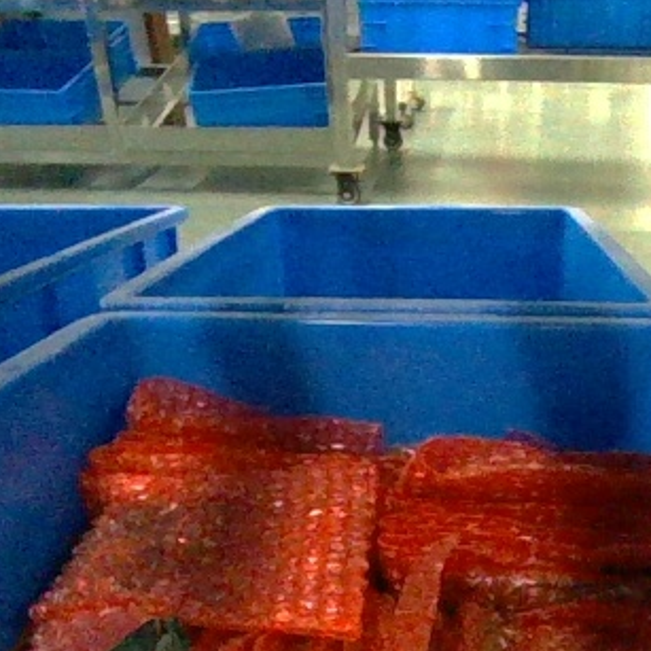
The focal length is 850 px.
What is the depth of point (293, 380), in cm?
49.4
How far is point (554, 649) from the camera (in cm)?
36.6
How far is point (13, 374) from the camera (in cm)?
38.1
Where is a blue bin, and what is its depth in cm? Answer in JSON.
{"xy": [289, 259], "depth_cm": 91.9}
